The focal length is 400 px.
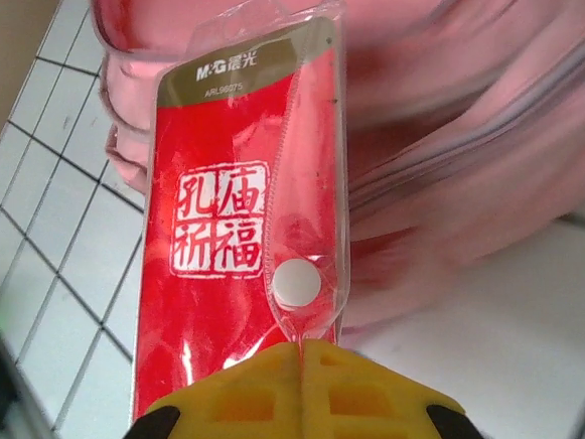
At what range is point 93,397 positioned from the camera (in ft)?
1.03

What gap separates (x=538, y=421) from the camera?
15.7cm

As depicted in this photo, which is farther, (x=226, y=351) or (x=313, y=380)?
(x=226, y=351)

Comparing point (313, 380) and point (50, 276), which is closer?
point (313, 380)

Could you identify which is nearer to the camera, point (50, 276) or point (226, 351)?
point (226, 351)

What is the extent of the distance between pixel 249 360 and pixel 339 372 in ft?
0.06

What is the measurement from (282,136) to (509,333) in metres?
0.13

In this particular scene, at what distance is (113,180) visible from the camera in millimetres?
372

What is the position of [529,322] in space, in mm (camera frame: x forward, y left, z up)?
(166, -99, -43)

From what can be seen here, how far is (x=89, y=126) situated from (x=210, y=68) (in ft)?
1.14

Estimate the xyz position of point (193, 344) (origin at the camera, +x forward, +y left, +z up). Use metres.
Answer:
(0.119, 0.030, -0.038)

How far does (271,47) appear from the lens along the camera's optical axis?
0.419ft

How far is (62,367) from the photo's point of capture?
0.35 m

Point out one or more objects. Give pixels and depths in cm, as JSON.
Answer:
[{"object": "slick red packet", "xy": [232, 234], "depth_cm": 12.1}]

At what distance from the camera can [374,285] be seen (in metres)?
0.19

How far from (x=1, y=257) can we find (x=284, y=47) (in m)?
0.50

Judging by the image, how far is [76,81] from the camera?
47.1 cm

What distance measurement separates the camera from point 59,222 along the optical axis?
412 mm
